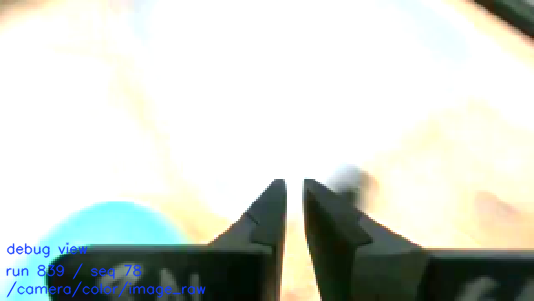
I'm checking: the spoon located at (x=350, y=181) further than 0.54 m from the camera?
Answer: no
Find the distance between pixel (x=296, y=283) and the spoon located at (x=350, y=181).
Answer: About 0.112 m, straight-line.
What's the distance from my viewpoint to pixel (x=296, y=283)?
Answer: About 0.252 m.
